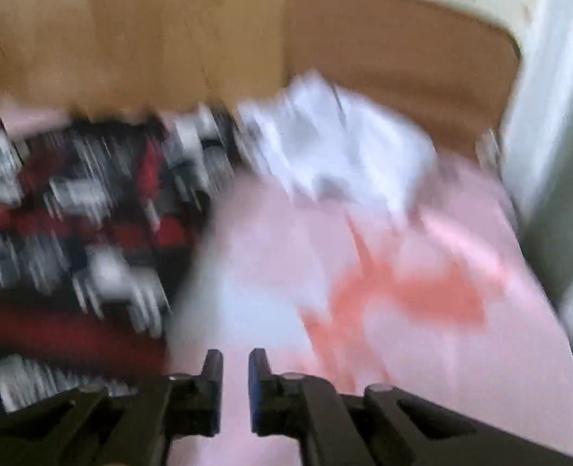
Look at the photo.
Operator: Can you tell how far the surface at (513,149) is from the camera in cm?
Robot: 44
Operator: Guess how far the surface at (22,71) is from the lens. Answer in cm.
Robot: 47
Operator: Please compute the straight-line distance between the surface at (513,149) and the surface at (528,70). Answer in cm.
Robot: 10
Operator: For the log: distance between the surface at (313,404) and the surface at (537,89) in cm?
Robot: 49
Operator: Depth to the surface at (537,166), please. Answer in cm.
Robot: 44
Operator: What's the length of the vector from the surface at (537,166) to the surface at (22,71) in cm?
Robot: 71
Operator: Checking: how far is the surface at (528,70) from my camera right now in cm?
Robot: 40
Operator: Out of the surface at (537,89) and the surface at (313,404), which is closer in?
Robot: surface at (313,404)
